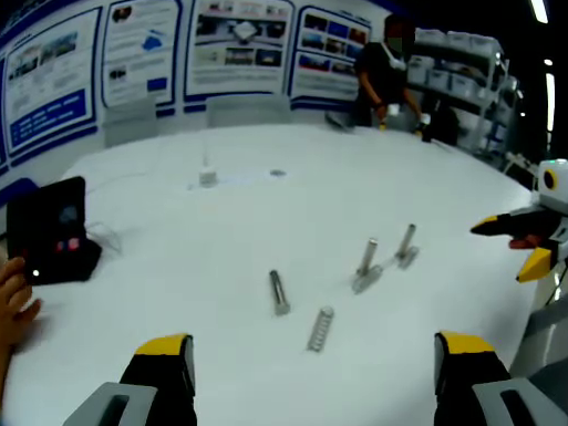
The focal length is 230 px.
point (310,406) camera distance (millimetres): 152
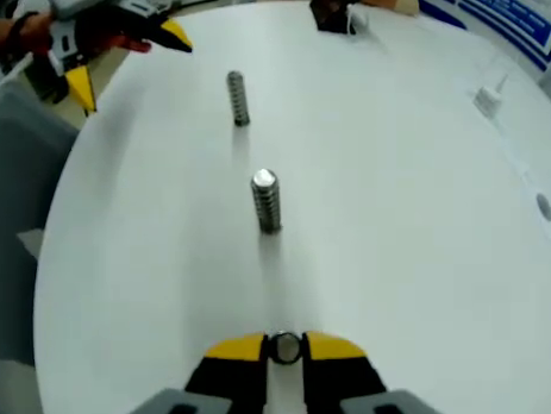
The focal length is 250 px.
point (413,175) camera distance (millimetres): 199
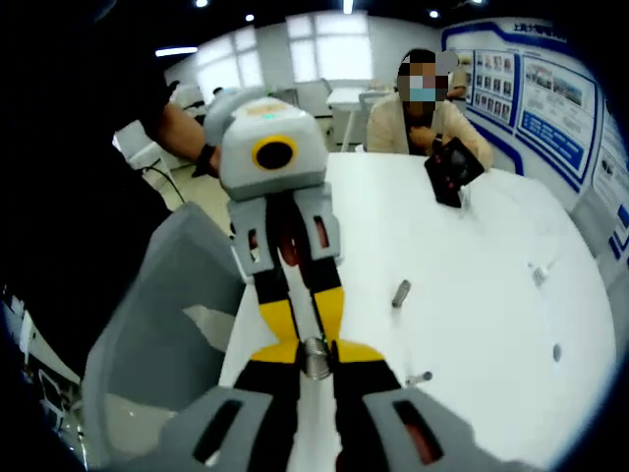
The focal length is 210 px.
point (341,174) camera distance (millimetres): 543
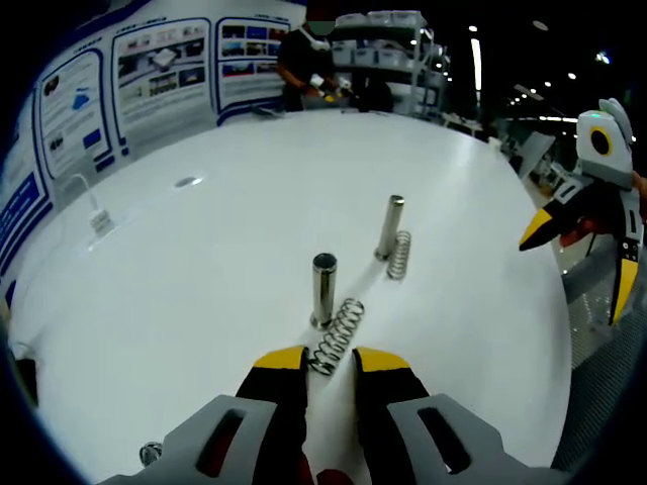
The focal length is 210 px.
point (176,184) camera distance (millimetres): 304
